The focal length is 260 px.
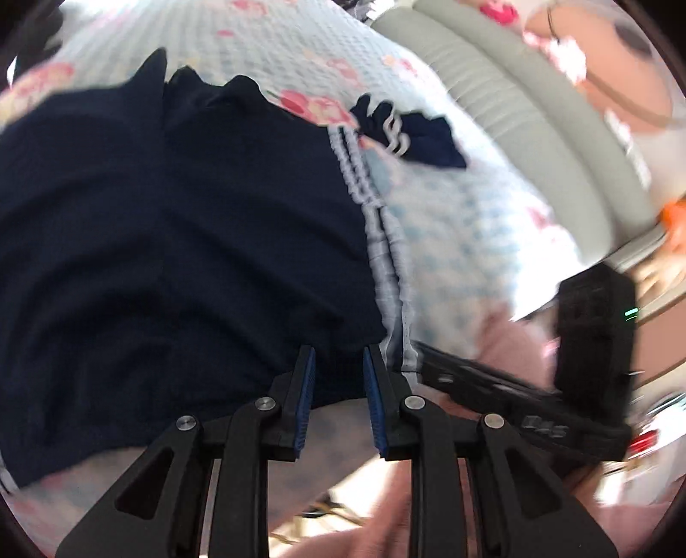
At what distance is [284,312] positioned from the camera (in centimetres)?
14.2

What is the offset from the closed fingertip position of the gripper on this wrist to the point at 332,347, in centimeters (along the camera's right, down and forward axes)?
(-0.3, 0.0, 1.4)

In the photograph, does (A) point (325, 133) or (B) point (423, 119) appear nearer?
(A) point (325, 133)

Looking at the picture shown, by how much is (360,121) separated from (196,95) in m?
0.236

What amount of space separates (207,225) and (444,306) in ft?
0.638

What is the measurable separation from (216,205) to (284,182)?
59mm

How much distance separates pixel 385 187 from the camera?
0.253 metres

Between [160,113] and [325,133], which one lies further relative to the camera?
[325,133]

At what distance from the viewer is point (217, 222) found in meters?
0.137

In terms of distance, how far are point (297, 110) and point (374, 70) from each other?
0.402 m

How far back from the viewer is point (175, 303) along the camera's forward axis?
11.0 cm

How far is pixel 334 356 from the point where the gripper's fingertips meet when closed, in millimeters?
15

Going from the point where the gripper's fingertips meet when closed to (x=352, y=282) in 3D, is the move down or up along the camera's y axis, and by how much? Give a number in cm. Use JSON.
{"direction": "up", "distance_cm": 3.6}

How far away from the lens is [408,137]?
1.140ft

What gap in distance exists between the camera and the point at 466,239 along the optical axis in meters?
0.299

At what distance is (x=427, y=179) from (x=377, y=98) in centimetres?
23.8

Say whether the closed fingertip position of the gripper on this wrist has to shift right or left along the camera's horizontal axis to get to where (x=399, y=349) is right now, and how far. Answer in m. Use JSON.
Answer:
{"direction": "right", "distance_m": 0.037}

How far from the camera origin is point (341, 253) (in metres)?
0.176

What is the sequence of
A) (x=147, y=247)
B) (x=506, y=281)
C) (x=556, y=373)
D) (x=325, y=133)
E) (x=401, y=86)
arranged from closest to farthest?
(x=147, y=247)
(x=556, y=373)
(x=325, y=133)
(x=506, y=281)
(x=401, y=86)

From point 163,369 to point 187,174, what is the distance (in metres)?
0.114

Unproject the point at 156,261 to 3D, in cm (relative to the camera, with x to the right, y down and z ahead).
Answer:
(-9.0, -1.2, 10.9)

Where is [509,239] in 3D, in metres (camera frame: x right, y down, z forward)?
(0.262, -0.069, 0.338)

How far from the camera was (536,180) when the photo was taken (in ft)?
1.874

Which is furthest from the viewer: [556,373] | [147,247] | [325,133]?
[325,133]

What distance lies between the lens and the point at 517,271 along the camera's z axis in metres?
0.327

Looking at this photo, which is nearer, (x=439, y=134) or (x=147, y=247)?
(x=147, y=247)

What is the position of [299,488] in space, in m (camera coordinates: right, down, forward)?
(-0.022, 0.119, 0.120)
